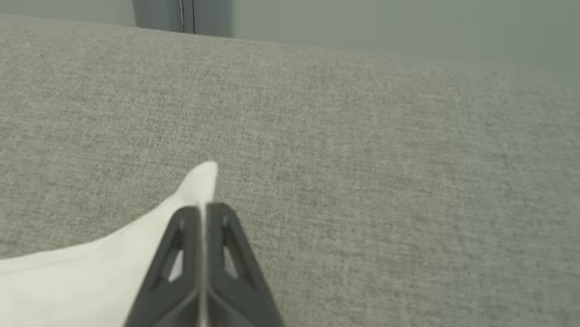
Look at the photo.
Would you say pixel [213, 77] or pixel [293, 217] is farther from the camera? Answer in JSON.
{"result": "pixel [213, 77]"}
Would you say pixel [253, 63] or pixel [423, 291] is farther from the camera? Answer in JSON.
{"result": "pixel [253, 63]"}
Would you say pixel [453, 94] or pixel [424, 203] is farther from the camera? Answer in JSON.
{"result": "pixel [453, 94]"}
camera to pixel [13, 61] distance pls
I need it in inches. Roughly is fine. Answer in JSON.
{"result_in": 7}
